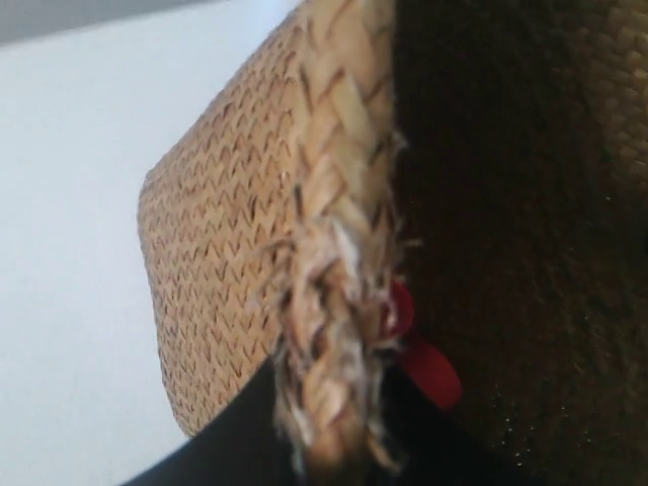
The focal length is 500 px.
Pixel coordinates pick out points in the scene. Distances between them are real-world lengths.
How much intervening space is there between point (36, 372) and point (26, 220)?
0.158 meters

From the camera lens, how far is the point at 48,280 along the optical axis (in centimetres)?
45.3

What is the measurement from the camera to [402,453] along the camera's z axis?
65 mm

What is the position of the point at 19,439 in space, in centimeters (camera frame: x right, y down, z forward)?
(-22.3, 16.2, 37.1)

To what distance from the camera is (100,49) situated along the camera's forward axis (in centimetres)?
67.6

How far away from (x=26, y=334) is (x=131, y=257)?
10.8cm

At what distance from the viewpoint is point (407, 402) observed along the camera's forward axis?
80 mm

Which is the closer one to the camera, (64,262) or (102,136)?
(64,262)

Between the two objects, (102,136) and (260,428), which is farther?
(102,136)

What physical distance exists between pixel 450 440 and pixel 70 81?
67.3 cm

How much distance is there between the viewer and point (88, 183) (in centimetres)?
53.0

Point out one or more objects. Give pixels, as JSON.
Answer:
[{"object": "straw basket", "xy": [223, 201]}]

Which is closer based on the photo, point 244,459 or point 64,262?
point 244,459

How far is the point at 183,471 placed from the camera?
0.200 ft

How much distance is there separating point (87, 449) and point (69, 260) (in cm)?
17.4

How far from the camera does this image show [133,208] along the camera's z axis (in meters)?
0.524

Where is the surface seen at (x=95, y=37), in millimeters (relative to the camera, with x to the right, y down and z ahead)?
(-310, -250, 689)

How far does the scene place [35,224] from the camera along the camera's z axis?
48.6 centimetres
